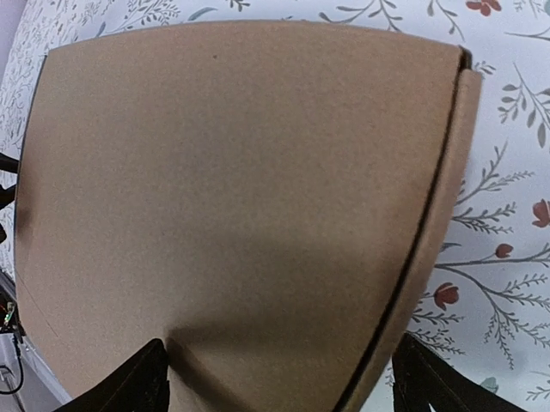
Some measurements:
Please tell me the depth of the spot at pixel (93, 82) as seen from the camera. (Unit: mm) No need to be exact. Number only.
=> 121
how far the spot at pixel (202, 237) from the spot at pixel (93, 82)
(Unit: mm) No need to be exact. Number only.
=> 106
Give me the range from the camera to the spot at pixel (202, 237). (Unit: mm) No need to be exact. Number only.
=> 88
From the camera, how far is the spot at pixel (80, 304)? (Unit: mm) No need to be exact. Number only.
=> 121
